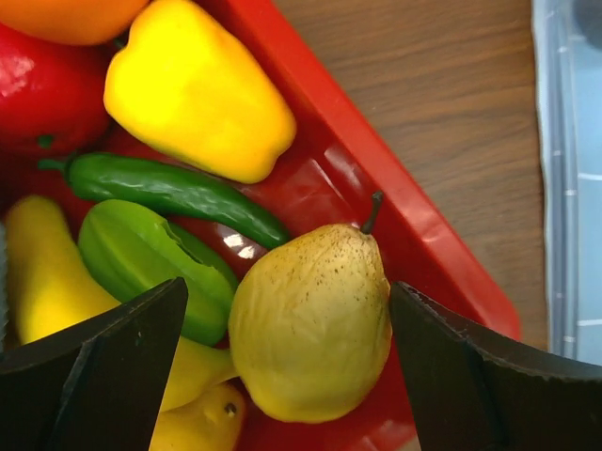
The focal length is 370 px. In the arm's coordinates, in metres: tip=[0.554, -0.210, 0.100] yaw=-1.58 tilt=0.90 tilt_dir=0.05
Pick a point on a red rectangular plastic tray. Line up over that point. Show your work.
Red rectangular plastic tray: at (377, 187)
Going straight down, the gripper lands at: (286, 288)
Gap right in the image ≈ 0.037 m
Gap up in the image ≈ 0.040 m
Image right, in the arm's axes = (cos(yaw), sin(yaw)) = (cos(-1.58), sin(-1.58)) = (-0.009, -1.000)
Image up, in the arm's axes = (-sin(yaw), cos(yaw)) = (1.000, -0.009)
Move = gap right × image right + gap up × image up = 0.037 × (-0.009, -1.000) + 0.040 × (1.000, -0.009) = (0.040, -0.037) m
Target = tip + move = (0.554, -0.210) + (0.040, -0.037) = (0.594, -0.247) m
Length of the move = √(0.040² + (-0.037)²) = 0.054 m
Lined up to begin with (within 0.02 m)? 0.054 ≥ 0.02, so no
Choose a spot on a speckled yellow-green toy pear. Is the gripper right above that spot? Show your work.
Speckled yellow-green toy pear: at (310, 329)
Going straight down, the gripper lands at: (286, 288)
Gap right in the image ≈ 0.011 m
Gap up in the image ≈ -0.012 m
Image right, in the arm's axes = (cos(yaw), sin(yaw)) = (cos(-1.58), sin(-1.58)) = (-0.009, -1.000)
Image up, in the arm's axes = (-sin(yaw), cos(yaw)) = (1.000, -0.009)
Move = gap right × image right + gap up × image up = 0.011 × (-0.009, -1.000) + (-0.012) × (1.000, -0.009) = (-0.012, -0.011) m
Target = tip + move = (0.554, -0.210) + (-0.012, -0.011) = (0.542, -0.221) m
Length of the move = √((-0.012)² + (-0.011)²) = 0.016 m
Lined up (within 0.02 m)? 0.016 < 0.02, so yes
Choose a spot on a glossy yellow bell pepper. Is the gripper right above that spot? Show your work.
Glossy yellow bell pepper: at (198, 88)
Going straight down, the gripper lands at: (286, 288)
Gap right in the image ≈ -0.037 m
Gap up in the image ≈ 0.084 m
Image right, in the arm's axes = (cos(yaw), sin(yaw)) = (cos(-1.58), sin(-1.58)) = (-0.009, -1.000)
Image up, in the arm's axes = (-sin(yaw), cos(yaw)) = (1.000, -0.009)
Move = gap right × image right + gap up × image up = -0.037 × (-0.009, -1.000) + 0.084 × (1.000, -0.009) = (0.084, 0.036) m
Target = tip + move = (0.554, -0.210) + (0.084, 0.036) = (0.638, -0.174) m
Length of the move = √(0.084² + 0.036²) = 0.091 m
Lined up (within 0.02 m)? 0.091 ≥ 0.02, so no
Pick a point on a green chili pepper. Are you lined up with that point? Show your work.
Green chili pepper: at (170, 187)
Going straight down, the gripper lands at: (286, 288)
Gap right in the image ≈ -0.065 m
Gap up in the image ≈ 0.048 m
Image right, in the arm's axes = (cos(yaw), sin(yaw)) = (cos(-1.58), sin(-1.58)) = (-0.009, -1.000)
Image up, in the arm's axes = (-sin(yaw), cos(yaw)) = (1.000, -0.009)
Move = gap right × image right + gap up × image up = -0.065 × (-0.009, -1.000) + 0.048 × (1.000, -0.009) = (0.049, 0.065) m
Target = tip + move = (0.554, -0.210) + (0.049, 0.065) = (0.603, -0.145) m
Length of the move = √(0.049² + 0.065²) = 0.081 m
Lined up (within 0.02 m)? 0.081 ≥ 0.02, so no
